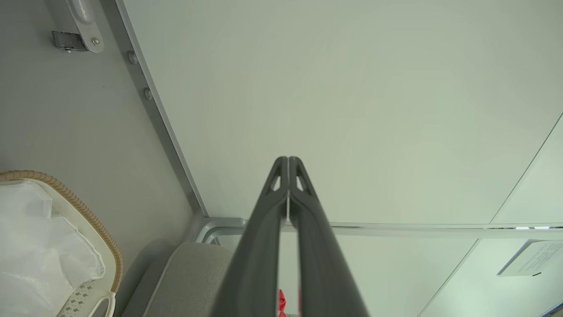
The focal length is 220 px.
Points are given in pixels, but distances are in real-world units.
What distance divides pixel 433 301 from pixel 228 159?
142.0 cm

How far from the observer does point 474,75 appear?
0.485 m

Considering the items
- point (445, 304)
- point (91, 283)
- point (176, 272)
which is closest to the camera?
point (91, 283)

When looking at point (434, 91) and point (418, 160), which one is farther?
point (418, 160)

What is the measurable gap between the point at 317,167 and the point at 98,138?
24.32 inches

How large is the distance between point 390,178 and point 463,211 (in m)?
0.316

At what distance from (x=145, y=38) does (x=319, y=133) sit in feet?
1.738

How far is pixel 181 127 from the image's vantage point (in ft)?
2.233

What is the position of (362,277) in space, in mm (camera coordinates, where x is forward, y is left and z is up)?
(1092, -410, -661)

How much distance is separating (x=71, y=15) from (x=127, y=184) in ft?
1.392

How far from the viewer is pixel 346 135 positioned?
0.633 metres

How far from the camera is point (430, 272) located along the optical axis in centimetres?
100.5

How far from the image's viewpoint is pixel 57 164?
421mm

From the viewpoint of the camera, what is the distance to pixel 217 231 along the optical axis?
96.6 cm

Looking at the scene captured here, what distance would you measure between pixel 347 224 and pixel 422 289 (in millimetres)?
697

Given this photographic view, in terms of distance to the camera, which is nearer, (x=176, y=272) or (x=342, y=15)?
(x=342, y=15)

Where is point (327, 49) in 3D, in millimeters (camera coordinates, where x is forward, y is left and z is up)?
(508, -107, 241)

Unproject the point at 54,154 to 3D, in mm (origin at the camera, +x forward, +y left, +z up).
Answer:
(416, 471, -10)

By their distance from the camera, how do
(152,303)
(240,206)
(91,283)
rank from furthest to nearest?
1. (240,206)
2. (152,303)
3. (91,283)

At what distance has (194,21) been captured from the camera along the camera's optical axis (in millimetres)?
502

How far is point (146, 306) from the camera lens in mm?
517

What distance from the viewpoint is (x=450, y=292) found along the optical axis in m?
1.094

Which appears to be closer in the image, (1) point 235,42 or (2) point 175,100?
(1) point 235,42
